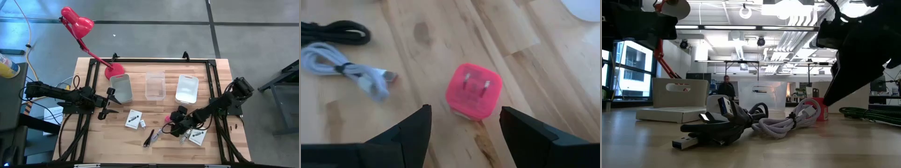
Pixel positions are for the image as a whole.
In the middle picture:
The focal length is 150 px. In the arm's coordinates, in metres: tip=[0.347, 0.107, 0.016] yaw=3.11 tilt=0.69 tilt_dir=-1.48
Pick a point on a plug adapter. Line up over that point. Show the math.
Plug adapter: pixel (474, 91)
Where the gripper would land: (467, 111)
Gap right in the image ≈ 0.005 m
Gap up in the image ≈ 0.014 m
Image right, in the arm's axes = (cos(yaw), sin(yaw)) = (cos(3.11), sin(3.11)) = (-1.000, 0.032)
Image up, in the arm's axes = (-sin(yaw), cos(yaw)) = (-0.032, -1.000)
Move = gap right * image right + gap up * image up = 0.005 * (-1.000, 0.032) + 0.014 * (-0.032, -1.000) = (-0.005, -0.014) m
Target = tip + move = (0.347, 0.107) + (-0.005, -0.014) = (0.342, 0.093) m
Length of the move = sqrt((-0.005)^2 + (-0.014)^2) = 0.015 m
Lined up to begin with (within 0.02 m)? 0.015 < 0.02, so yes
